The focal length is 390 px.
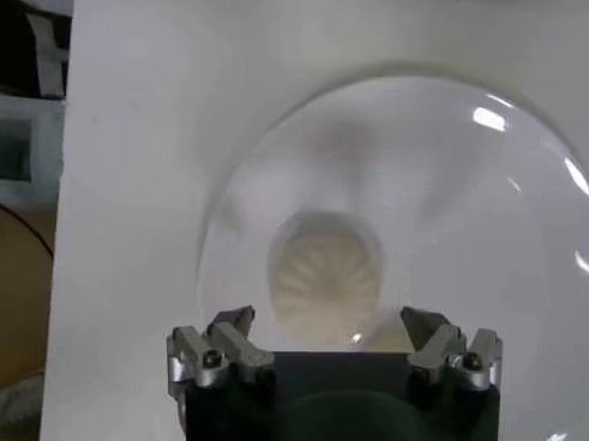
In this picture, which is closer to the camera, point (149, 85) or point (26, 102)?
point (149, 85)

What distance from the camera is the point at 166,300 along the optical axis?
0.303 metres

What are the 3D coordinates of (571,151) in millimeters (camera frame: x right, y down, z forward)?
(227, -56, 311)

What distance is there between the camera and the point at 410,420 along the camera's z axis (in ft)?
0.405

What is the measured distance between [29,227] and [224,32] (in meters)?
0.701

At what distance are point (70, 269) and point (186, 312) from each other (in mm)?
93

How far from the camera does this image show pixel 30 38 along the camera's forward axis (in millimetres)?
766

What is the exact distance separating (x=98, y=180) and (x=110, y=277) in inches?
2.93

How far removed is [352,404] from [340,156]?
0.655ft

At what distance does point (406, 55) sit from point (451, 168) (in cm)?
9.7

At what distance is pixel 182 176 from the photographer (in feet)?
1.003

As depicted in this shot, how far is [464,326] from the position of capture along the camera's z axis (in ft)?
0.997

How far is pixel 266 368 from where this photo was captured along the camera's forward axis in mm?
148

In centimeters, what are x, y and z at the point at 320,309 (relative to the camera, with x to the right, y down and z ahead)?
(2.0, 6.8, 29.9)

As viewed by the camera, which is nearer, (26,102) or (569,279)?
(569,279)

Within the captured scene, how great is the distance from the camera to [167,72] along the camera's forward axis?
307 mm

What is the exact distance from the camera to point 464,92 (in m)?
0.288

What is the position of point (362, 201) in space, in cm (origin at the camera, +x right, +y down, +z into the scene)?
(5.3, -1.4, 30.2)

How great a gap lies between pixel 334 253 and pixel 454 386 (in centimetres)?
16.2

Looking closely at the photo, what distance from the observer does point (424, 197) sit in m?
0.303

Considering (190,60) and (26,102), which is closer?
(190,60)
